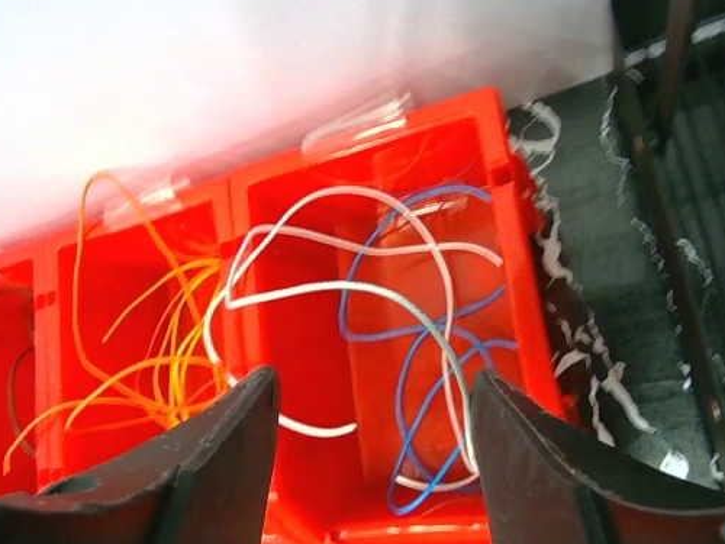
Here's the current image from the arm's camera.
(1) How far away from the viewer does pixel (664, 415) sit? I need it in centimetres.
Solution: 23.3 cm
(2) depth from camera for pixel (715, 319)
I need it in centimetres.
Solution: 23.1 cm
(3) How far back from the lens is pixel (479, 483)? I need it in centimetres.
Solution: 25.5 cm
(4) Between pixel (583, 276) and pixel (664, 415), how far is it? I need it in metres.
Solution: 0.070 m
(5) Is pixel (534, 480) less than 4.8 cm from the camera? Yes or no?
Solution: No
